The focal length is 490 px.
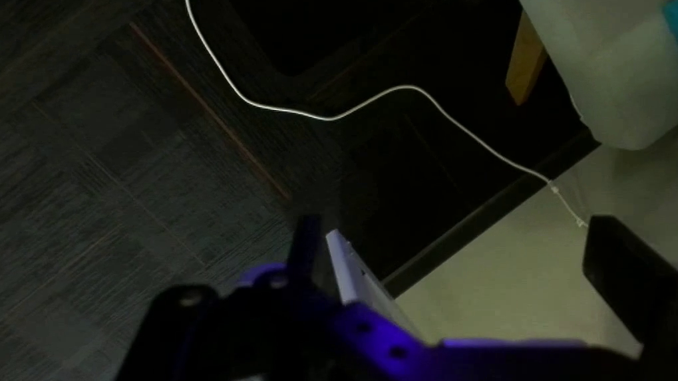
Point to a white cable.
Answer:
[333,118]

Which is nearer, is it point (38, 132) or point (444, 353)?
point (444, 353)

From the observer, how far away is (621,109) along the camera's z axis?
0.984m

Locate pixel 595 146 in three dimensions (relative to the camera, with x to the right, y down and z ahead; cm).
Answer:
(76.3, -13.1, 141.7)

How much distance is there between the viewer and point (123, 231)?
4.642 feet

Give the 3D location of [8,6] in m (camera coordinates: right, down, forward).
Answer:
(-0.777, -0.436, 1.179)

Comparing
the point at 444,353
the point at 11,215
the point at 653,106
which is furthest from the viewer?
the point at 11,215

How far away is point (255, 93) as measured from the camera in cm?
131.7

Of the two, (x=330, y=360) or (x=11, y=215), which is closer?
(x=330, y=360)

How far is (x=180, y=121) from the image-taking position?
1322mm

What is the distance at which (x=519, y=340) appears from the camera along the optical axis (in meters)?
1.107

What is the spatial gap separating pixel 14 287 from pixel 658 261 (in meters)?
1.670

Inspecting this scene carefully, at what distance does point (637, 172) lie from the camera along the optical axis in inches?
48.28

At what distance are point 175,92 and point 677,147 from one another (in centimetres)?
129.2

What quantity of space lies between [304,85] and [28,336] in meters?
1.105

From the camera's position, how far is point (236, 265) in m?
1.492

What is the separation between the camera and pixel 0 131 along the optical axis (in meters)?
1.278

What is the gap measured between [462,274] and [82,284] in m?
1.100
